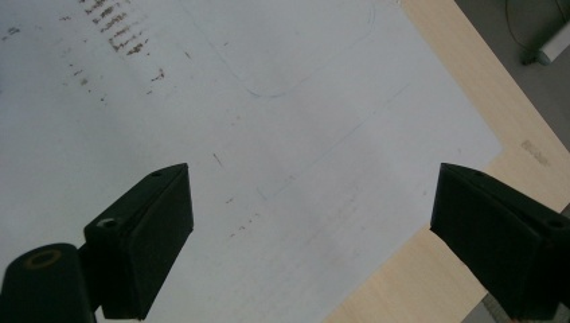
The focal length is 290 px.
Along the camera's viewing axis, the surface at (264, 224) is 27.5 centimeters out.
Seen from the camera, the surface at (272, 109) lies at a depth of 28.9 centimeters.
Measured from the camera, the farther of the surface at (175, 105) and the surface at (511, 283) is the surface at (175, 105).
From the viewpoint of this photo, the surface at (284, 193) is 28.1 centimeters away.
